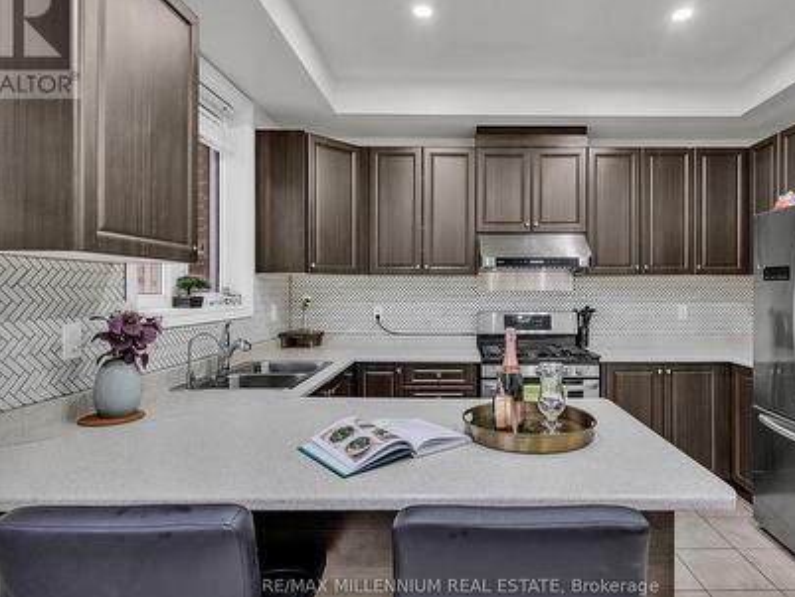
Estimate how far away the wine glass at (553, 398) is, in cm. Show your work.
Edges: (552, 363), (551, 433)
Actual span ≈ 19.8 cm
Span in pixels = √((552 - 551)² + (433 - 363)²) = 70 px
Focal length ≈ 550 px
Depth = focal length · actual span / span in pixels = 550 · 19.8 / 70 = 155.6 cm
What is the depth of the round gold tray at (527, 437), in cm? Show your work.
Edges: (463, 426), (596, 428)
Actual span ≈ 35.7 cm
Span in pixels = √((596 - 463)² + (428 - 426)²) = 133 px
Depth = focal length · actual span / span in pixels = 550 · 35.7 / 133 = 147.6 cm
